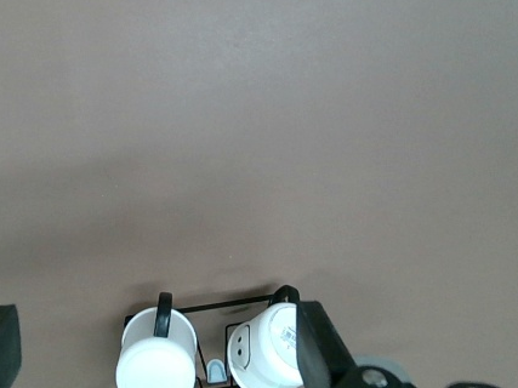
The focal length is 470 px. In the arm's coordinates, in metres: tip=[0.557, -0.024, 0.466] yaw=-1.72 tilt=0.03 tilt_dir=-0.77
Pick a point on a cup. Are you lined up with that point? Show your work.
Cup: pixel (155, 367)
Spot straight below the gripper: (173, 152)
Gap right in the picture ~ -0.019 m
Gap up in the picture ~ -0.214 m
Picture right, in the arm's axes = (cos(yaw), sin(yaw)) = (cos(-1.72), sin(-1.72)) = (-0.149, -0.989)
Picture up, in the arm's axes = (-sin(yaw), cos(yaw)) = (0.989, -0.149)
Move = gap right * picture right + gap up * picture up = -0.019 * (-0.149, -0.989) + (-0.214) * (0.989, -0.149) = (-0.209, 0.051) m
Target = tip + move = (0.557, -0.024) + (-0.209, 0.051) = (0.348, 0.027) m
Length of the move = sqrt((-0.209)**2 + 0.051**2) = 0.215 m
Lined up (within 0.02 m)? 0.215 >= 0.02, so no
